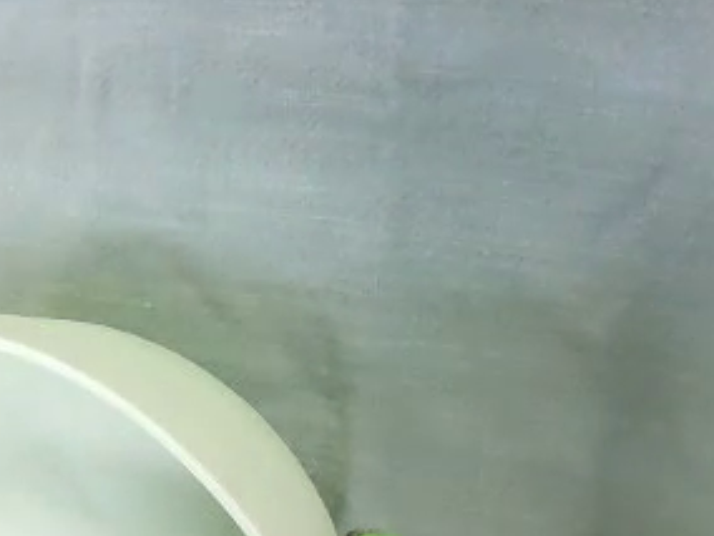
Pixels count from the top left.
[INFO] nearer item, the point at (x=602, y=308) vs the point at (x=33, y=124): The point at (x=602, y=308).
[INFO] the point at (x=3, y=280) depth estimate: 18.6 cm.
[INFO] measured depth of the point at (x=486, y=99): 15.1 cm.
[INFO] how much farther the point at (x=295, y=343) is than the point at (x=690, y=210): 3.1 cm.
